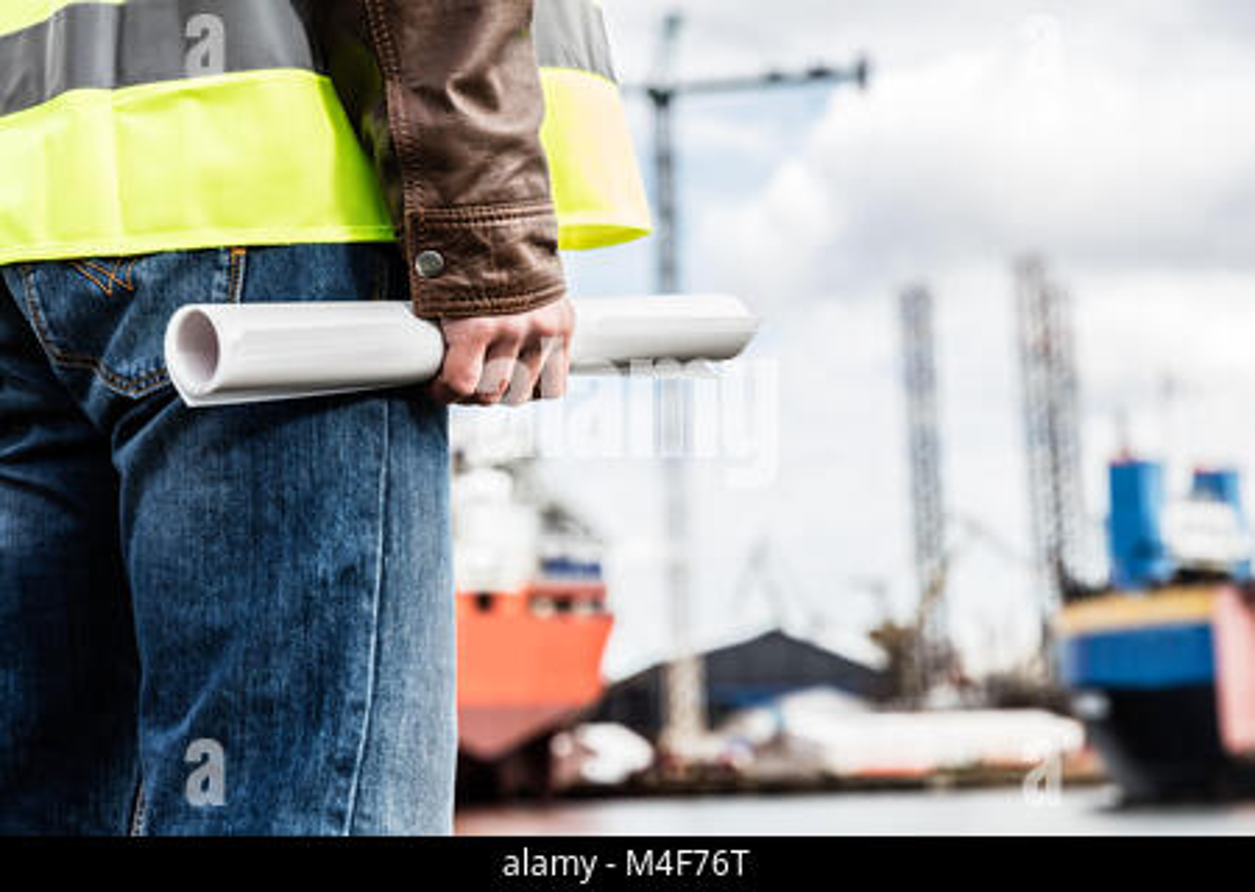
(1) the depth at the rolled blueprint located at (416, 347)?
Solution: about 1621 millimeters
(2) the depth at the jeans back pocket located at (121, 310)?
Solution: about 1634 millimeters
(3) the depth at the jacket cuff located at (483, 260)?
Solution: about 1613 millimeters
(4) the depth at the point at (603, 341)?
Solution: about 1723 millimeters
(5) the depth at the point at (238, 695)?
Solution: about 1598 millimeters
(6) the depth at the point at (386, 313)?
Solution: about 1618 millimeters
